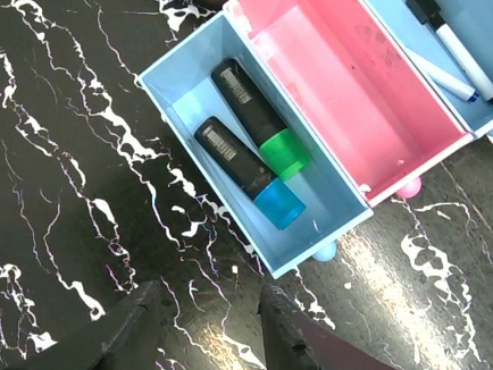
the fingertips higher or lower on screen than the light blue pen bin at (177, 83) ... lower
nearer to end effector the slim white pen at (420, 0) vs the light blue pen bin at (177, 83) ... the light blue pen bin
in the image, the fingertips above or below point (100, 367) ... above
